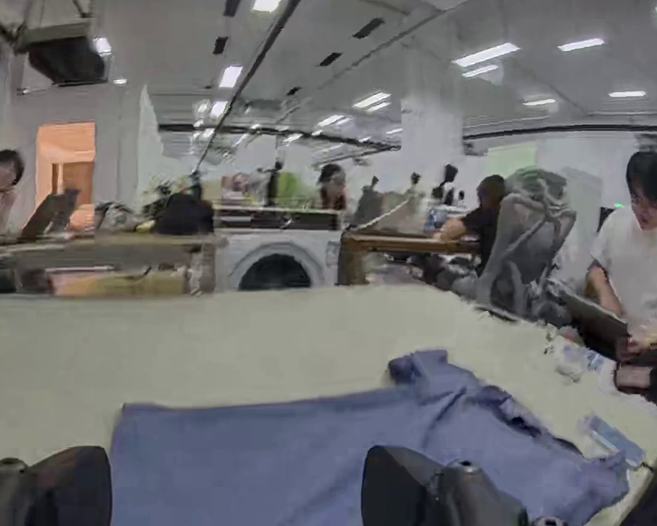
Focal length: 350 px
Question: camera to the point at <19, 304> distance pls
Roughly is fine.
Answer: approx. 75 centimetres

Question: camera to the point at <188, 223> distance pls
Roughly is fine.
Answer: approx. 129 centimetres

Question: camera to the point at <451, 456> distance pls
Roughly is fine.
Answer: approx. 41 centimetres

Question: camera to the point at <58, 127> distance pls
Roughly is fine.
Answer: approx. 451 centimetres

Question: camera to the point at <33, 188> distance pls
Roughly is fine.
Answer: approx. 443 centimetres

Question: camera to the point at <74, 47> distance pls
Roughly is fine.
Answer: approx. 344 centimetres

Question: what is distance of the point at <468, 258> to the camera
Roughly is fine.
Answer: approx. 187 centimetres

